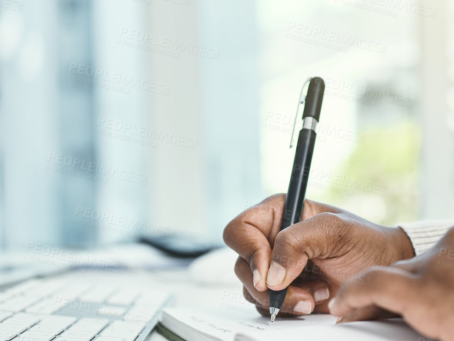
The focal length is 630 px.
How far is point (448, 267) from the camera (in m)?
0.247
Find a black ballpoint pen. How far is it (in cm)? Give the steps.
Location: (299, 170)
Endpoints: (272, 319), (315, 76)
Span in the image = √((315 - 272)² + (319 - 76)²) = 247 px
Real span ≈ 14.0 cm
Depth = focal length × real span / span in the image = 630 × 14.0 / 247 = 35.7 cm
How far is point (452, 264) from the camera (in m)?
0.248
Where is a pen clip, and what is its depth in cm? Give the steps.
Location: (297, 108)
Endpoints: (289, 147), (306, 78)
Span in the image = √((306 - 289)² + (147 - 78)²) = 71 px
Real span ≈ 4.4 cm
Depth = focal length × real span / span in the image = 630 × 4.4 / 71 = 39.0 cm
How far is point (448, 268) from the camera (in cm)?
24.7
